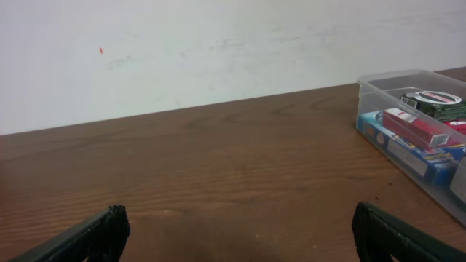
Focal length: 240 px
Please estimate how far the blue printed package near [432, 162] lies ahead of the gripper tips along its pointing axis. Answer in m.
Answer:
Approximately 0.187 m.
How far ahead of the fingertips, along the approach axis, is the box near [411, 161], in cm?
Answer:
Still 20.8 cm.
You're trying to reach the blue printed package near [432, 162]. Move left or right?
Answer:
From what I can see, right.
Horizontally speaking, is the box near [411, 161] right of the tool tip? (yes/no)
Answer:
yes
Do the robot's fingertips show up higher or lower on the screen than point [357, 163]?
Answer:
In the image, the robot's fingertips appear lower than point [357, 163].
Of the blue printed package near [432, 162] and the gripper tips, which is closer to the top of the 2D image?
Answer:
The blue printed package near [432, 162] is nearer the top of the 2D image than the gripper tips.
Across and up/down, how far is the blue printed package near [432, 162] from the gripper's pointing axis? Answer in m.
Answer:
Shift 0.261 m to the right and 0.099 m down.
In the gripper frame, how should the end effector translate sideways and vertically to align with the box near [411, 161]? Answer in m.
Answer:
In the gripper's own frame, pointing the fingers straight at the box near [411, 161] calls for a shift of 0.250 m to the right and 0.110 m down.
